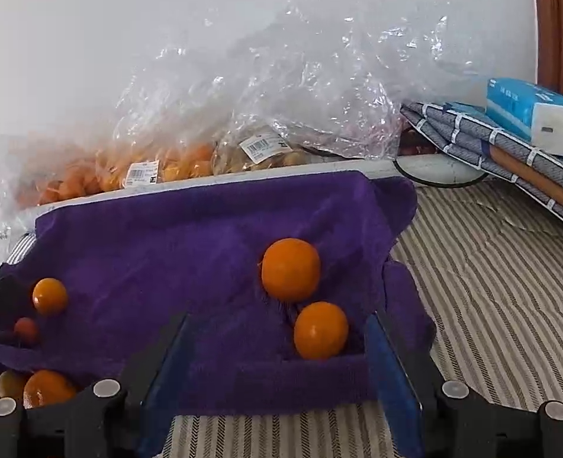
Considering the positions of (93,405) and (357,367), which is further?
(357,367)

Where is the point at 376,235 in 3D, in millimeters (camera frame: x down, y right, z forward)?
(5, 68, 256)

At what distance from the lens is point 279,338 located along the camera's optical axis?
226mm

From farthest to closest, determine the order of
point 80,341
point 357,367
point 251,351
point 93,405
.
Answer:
point 80,341 > point 251,351 > point 357,367 > point 93,405

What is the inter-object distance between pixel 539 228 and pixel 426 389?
291mm

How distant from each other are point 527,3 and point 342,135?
0.430 metres

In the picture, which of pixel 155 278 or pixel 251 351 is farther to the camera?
pixel 155 278

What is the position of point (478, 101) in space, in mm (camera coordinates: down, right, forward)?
(-179, 278, 441)

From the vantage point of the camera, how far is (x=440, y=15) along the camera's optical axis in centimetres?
42.5

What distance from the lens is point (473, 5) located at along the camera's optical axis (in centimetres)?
41.4

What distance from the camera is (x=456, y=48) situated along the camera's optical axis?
0.444 m

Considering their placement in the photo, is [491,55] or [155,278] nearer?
[155,278]

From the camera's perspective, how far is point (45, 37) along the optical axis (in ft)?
1.351

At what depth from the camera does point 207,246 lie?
31.7 cm

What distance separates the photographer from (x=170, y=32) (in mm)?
430

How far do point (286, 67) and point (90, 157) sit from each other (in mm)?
316

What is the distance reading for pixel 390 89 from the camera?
0.325 meters

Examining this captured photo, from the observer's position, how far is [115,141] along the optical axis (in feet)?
1.544

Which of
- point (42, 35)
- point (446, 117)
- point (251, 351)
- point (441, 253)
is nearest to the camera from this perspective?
point (251, 351)

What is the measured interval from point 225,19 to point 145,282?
35.1cm

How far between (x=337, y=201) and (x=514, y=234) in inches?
6.55

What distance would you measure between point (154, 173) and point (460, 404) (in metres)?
0.423

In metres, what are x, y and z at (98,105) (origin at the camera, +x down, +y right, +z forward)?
(-0.181, -0.271, 0.470)
